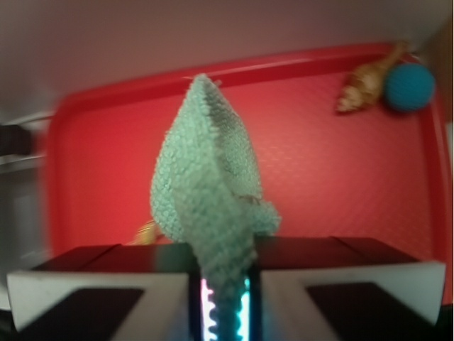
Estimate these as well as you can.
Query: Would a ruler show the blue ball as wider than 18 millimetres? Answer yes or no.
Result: Yes
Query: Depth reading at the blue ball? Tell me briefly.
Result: 167 millimetres from the camera.
